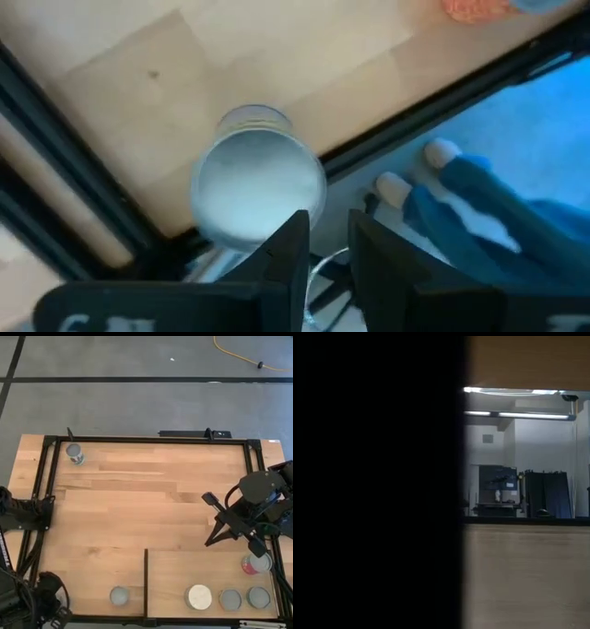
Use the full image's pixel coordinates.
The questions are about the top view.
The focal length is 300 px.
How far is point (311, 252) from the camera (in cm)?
118.9
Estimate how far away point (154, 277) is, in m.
0.22
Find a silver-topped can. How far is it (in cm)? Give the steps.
Location: (257, 184)
Endpoints: (191, 199), (311, 153)
Apparent size = sqrt((311 - 191)^2 + (199 - 153)^2) = 129 px
Actual size ≈ 6.3 cm
Depth = focal length * actual size / apparent size = 300 * 6.3 / 129 = 14.7 cm
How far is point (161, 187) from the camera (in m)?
0.24
